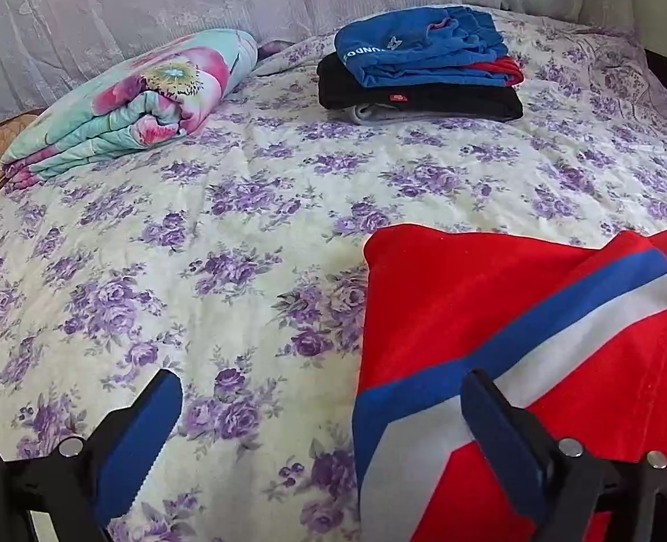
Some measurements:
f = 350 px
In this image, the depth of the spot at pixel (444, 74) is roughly 36.6 cm.
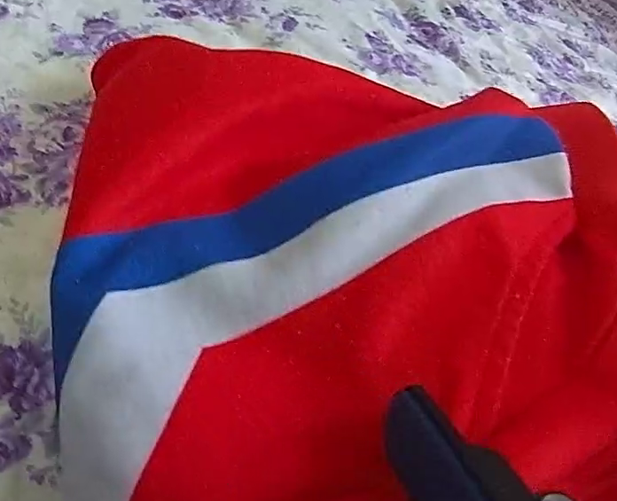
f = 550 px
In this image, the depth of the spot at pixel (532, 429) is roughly 12.6 cm.
